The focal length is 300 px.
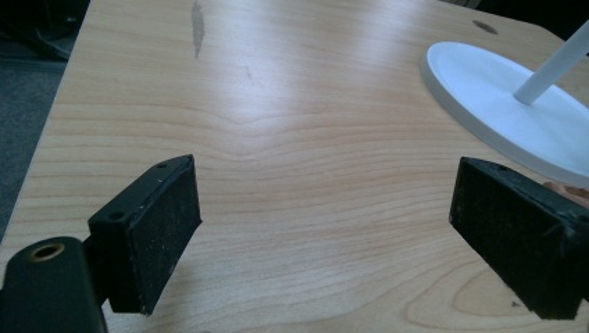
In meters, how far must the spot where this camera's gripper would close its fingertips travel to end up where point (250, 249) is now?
0.046

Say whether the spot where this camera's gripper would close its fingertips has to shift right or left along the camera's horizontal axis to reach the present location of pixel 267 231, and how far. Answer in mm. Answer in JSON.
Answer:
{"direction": "left", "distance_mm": 22}

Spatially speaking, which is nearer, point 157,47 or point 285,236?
point 285,236

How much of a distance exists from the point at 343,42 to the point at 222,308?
10.39 inches

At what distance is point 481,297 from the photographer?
14.3 cm

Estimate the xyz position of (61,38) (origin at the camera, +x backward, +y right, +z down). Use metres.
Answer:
(-1.081, -0.841, -0.465)

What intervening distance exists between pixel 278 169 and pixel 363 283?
0.227 ft

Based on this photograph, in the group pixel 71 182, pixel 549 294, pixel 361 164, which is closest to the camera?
pixel 549 294

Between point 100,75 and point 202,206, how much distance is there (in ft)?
0.340

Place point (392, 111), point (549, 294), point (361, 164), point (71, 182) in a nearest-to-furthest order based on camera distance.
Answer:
point (549, 294) → point (71, 182) → point (361, 164) → point (392, 111)

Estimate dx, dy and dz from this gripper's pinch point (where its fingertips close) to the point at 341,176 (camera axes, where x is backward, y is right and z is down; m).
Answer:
(-0.059, 0.016, 0.004)

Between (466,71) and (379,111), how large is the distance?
146mm

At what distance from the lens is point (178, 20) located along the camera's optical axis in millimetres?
233

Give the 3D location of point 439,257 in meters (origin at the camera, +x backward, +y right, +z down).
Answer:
(-0.152, 0.074, 0.046)

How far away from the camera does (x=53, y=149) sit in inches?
5.19

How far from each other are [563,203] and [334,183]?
0.104 meters

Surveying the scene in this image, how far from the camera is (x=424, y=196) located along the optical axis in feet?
0.588

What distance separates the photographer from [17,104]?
921 mm

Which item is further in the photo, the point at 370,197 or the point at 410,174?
the point at 410,174

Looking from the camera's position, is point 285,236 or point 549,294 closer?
point 549,294

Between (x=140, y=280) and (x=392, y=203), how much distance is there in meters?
0.135

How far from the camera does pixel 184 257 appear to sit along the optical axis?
4.63 inches

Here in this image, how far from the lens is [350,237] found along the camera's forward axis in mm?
145

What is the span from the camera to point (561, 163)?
234mm

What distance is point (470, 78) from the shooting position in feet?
0.977

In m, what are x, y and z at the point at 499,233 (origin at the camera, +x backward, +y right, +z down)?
(-0.080, 0.055, 0.018)

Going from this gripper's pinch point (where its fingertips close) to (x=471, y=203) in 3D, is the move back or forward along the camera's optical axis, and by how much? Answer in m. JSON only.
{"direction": "back", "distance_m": 0.021}
